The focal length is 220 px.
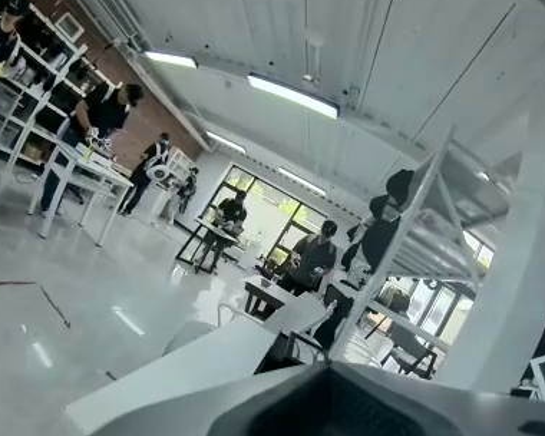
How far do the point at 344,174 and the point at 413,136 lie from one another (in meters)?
1.922

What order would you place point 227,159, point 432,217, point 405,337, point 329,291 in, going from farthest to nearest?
point 227,159 > point 329,291 > point 405,337 > point 432,217

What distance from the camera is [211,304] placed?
2453 millimetres

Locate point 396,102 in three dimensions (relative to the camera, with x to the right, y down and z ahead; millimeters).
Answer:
(1188, -1236, 1896)

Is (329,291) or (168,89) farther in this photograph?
(168,89)

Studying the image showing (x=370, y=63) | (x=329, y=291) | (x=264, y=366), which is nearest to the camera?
(x=264, y=366)

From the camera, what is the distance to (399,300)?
14.866 ft

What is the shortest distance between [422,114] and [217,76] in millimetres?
3169

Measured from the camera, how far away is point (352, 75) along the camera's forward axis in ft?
6.531

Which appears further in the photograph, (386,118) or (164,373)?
(386,118)

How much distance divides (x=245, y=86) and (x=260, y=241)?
2.831 metres

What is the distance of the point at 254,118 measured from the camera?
4117mm

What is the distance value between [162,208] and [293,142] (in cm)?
335.0

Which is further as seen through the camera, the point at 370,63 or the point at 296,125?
the point at 296,125

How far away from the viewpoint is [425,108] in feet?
5.589

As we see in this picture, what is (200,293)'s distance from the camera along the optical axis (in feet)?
8.530

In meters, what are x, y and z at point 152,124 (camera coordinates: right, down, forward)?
(-2.748, -2.161, 4.762)

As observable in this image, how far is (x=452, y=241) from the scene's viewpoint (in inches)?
29.53

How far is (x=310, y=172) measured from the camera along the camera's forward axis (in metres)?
4.286

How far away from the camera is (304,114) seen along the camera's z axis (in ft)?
10.180

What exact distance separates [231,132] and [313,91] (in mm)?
2505

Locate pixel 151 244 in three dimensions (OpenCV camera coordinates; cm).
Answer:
(-192.9, 36.5, 334.2)

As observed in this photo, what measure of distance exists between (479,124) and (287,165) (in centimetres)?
356.9
